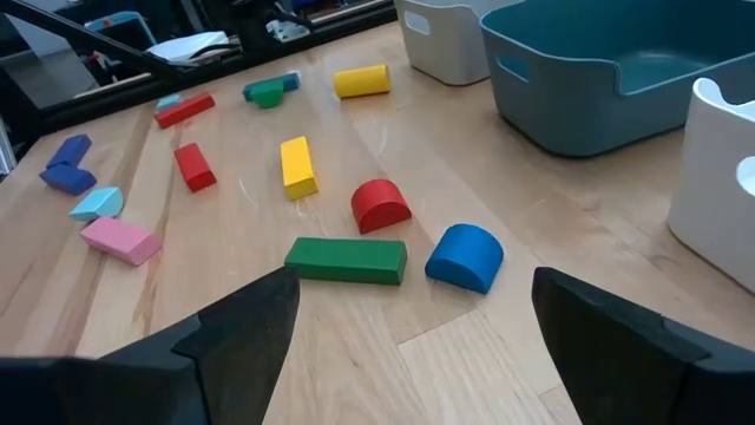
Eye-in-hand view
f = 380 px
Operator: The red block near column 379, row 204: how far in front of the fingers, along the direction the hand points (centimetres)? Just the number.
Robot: 14.3
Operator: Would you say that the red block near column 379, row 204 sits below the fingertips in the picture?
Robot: nope
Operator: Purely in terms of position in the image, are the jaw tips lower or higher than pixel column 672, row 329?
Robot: higher
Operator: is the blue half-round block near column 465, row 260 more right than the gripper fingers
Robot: yep
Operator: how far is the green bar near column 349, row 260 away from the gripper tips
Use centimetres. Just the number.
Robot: 12.3
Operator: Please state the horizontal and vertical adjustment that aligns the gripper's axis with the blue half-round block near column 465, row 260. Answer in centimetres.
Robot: right: 3.5, down: 3.9
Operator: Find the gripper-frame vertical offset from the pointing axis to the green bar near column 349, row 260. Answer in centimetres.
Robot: down: 5.1
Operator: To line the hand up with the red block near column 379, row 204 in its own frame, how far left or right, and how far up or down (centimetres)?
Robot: left: 1.1, down: 2.8
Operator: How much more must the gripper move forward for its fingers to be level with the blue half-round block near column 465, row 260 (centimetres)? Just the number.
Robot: 8.6
